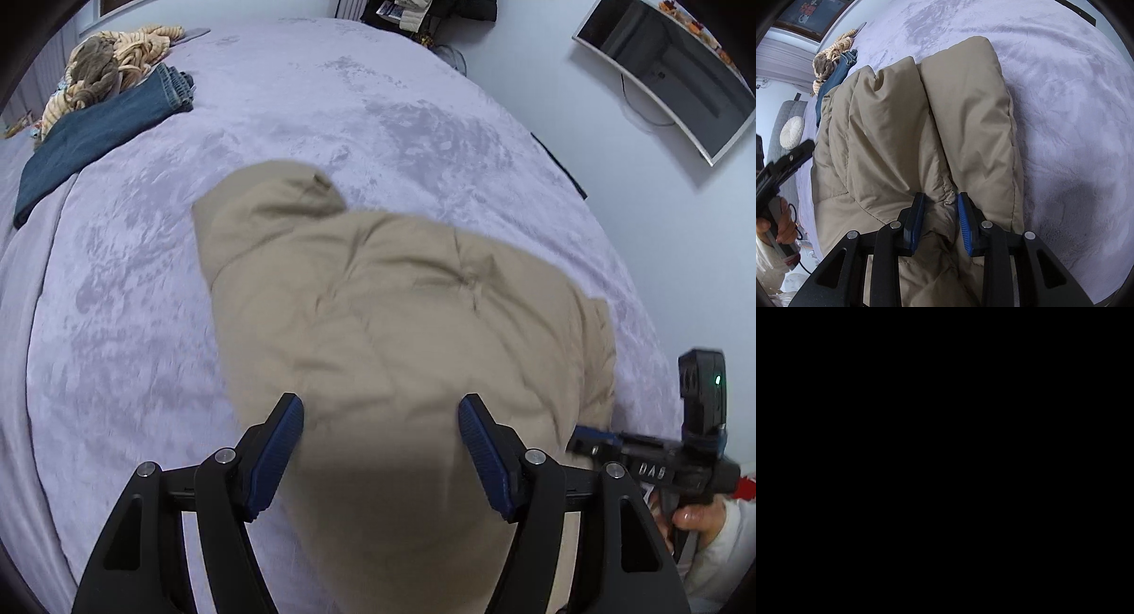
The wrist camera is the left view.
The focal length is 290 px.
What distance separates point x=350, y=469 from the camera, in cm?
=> approx. 10.8cm
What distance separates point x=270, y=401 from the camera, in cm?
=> approx. 12.5cm
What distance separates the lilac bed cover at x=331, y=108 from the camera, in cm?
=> approx. 37.5cm
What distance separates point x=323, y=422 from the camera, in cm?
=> approx. 11.6cm
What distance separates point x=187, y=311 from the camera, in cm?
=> approx. 21.3cm
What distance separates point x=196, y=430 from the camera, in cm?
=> approx. 18.2cm
